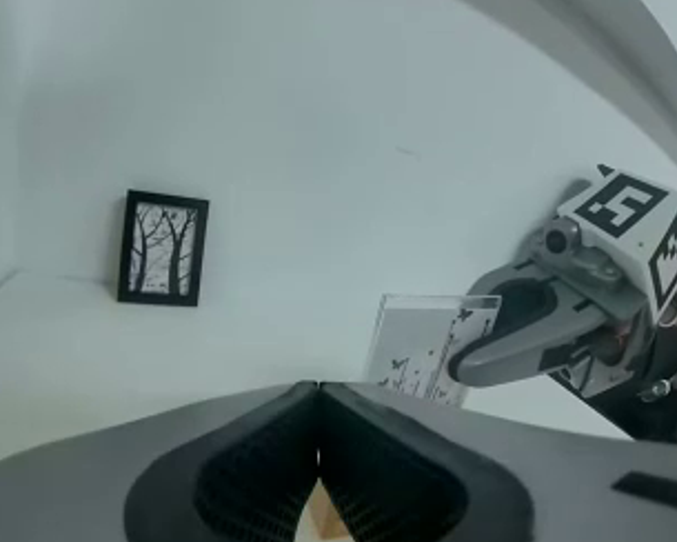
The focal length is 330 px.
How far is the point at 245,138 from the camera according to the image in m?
0.43

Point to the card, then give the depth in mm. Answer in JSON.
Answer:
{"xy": [429, 336], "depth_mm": 196}

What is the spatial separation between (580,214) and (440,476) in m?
0.24

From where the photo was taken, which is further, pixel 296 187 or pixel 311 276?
pixel 311 276

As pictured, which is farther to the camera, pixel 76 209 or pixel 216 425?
pixel 76 209

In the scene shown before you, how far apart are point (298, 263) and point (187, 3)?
41.3 centimetres

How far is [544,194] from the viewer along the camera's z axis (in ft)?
2.27

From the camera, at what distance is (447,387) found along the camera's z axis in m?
0.22

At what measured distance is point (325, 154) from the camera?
480 millimetres

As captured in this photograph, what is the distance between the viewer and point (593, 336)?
207 millimetres

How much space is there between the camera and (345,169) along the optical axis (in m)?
0.50

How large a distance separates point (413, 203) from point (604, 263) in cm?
39.1

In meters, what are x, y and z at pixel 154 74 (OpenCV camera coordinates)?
(-0.241, -0.252, 0.352)

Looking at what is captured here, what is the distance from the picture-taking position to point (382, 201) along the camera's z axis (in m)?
0.55

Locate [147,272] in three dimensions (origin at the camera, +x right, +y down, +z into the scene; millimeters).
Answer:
(-259, 7, 419)

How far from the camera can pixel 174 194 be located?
42.2cm

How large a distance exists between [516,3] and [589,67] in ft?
0.97

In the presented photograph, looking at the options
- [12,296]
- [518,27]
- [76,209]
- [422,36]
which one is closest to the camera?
[12,296]
